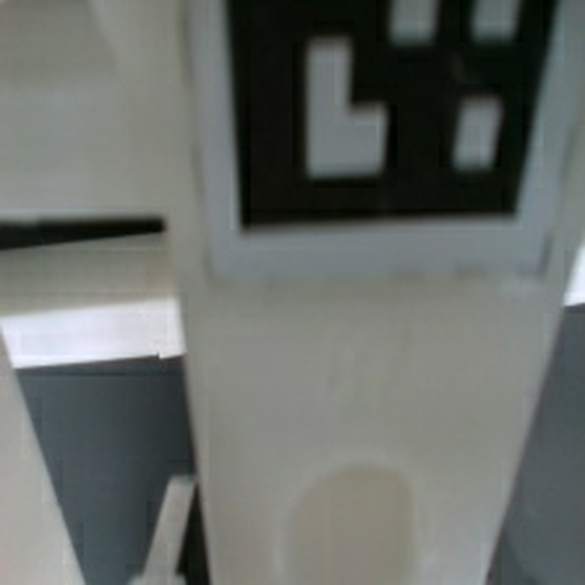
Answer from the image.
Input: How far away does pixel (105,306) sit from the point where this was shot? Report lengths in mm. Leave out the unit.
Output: 193
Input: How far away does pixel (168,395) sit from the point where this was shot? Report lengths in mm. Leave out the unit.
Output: 261
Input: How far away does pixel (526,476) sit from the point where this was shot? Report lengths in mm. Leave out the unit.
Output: 293
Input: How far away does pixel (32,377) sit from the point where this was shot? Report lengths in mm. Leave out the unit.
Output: 230
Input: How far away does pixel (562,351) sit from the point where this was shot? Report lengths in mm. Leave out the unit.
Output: 244
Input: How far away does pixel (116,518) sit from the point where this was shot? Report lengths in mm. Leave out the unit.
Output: 314
